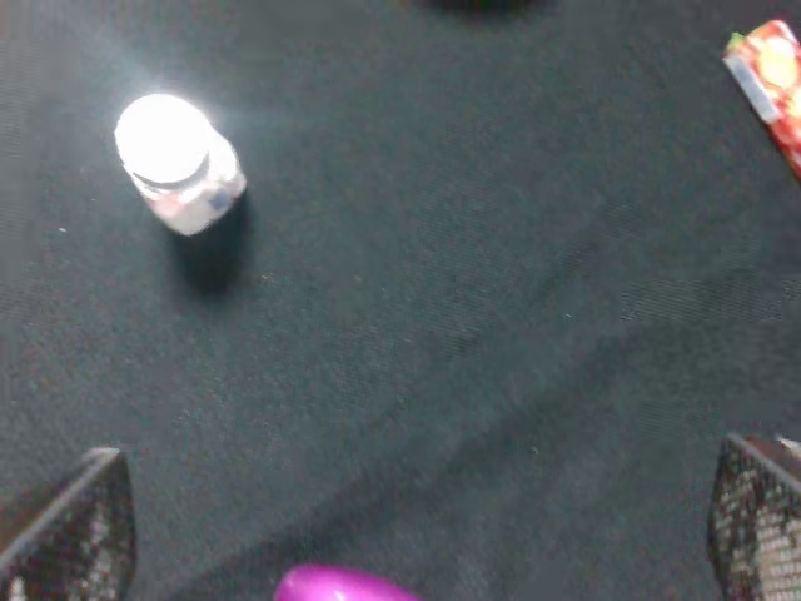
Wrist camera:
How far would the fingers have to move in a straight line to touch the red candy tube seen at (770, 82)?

About 35.6 centimeters straight-line.

